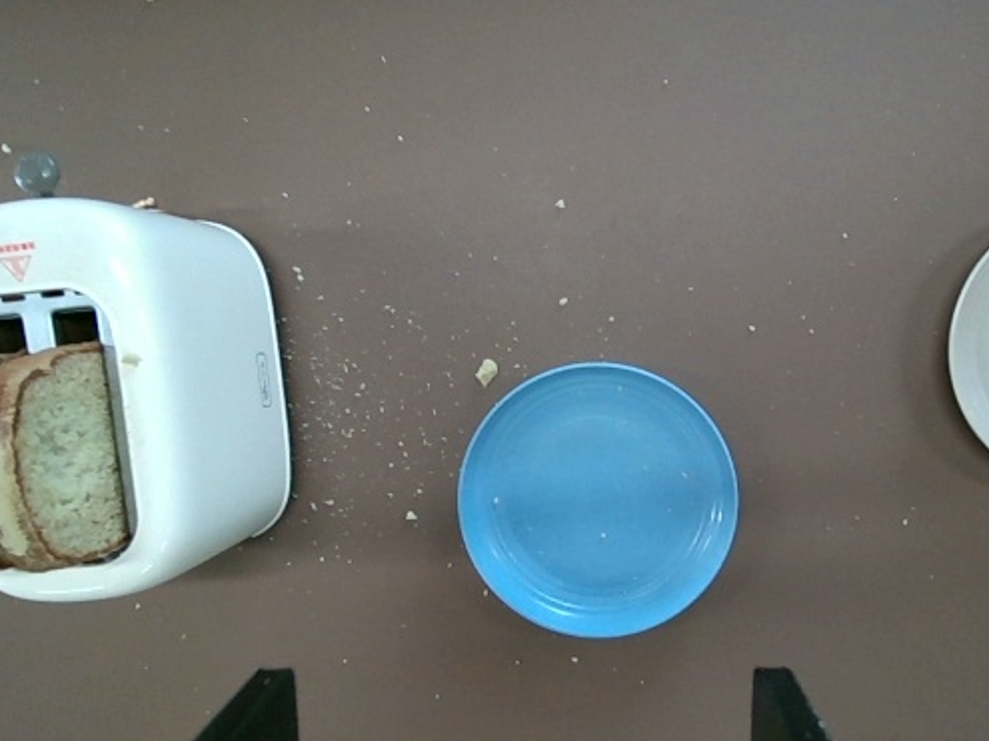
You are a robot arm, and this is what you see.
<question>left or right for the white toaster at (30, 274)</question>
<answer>The white toaster at (30, 274)? left.</answer>
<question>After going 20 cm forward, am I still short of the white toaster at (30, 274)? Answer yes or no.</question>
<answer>Yes.</answer>
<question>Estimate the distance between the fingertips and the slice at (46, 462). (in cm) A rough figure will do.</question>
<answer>It measures 32 cm.</answer>
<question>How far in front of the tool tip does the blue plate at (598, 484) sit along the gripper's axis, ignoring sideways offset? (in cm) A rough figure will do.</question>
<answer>40 cm more.</answer>
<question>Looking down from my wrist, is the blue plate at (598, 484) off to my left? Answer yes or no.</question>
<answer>No.</answer>
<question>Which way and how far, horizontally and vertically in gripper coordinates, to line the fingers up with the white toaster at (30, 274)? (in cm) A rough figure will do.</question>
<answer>It's 28 cm left and 10 cm up.</answer>
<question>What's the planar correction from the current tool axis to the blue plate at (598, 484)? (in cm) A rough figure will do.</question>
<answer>Move the gripper 3 cm right and 4 cm down.</answer>
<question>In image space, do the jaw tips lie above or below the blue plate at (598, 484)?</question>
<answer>In the picture, the jaw tips are below the blue plate at (598, 484).</answer>
